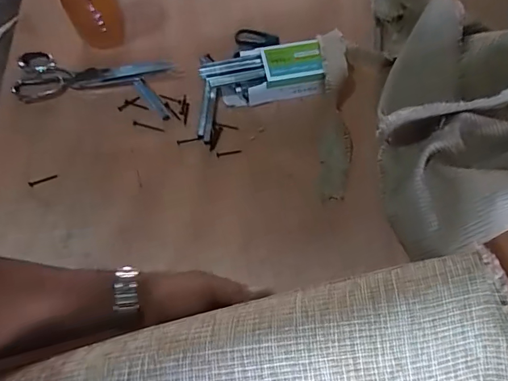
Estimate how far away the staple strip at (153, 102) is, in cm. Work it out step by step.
Edge pixels: (135, 80), (168, 120)
Actual size: about 7.9 cm
Size in pixels = sqrt((168 - 135)^2 + (120 - 80)^2) = 52 px
Focal length: about 420 px
Distance from the camera = focal length * actual size / size in pixels = 420 * 7.9 / 52 = 63.8 cm
